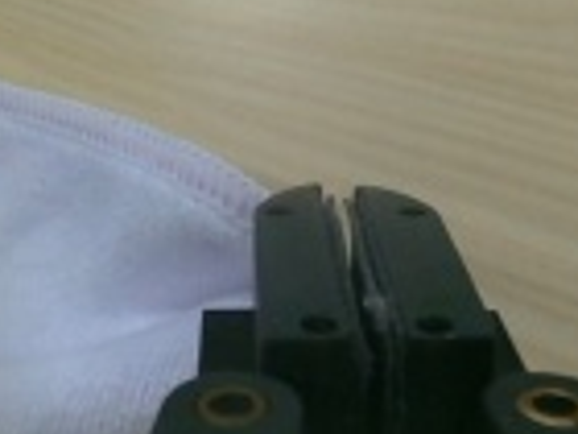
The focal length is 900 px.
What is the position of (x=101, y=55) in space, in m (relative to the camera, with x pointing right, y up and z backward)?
(-0.055, 0.047, -0.259)

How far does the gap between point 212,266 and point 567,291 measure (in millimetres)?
78

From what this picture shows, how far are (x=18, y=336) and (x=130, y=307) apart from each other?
2.3 centimetres

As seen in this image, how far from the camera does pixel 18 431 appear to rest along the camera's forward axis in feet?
0.49

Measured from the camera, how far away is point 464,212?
0.21m

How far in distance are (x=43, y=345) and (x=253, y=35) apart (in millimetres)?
124

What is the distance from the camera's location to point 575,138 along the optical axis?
0.715ft

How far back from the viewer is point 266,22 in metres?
0.26

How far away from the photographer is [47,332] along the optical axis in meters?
0.17

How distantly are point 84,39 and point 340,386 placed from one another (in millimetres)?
207

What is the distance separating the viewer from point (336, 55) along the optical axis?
9.72 inches

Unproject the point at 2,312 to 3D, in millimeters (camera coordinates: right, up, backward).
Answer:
(-56, -19, -174)

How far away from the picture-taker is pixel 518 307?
190 millimetres

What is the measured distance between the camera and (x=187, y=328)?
159 millimetres

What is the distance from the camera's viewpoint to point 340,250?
98 millimetres

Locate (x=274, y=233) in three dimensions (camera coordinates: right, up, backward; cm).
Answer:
(-0.2, -0.2, -9.8)
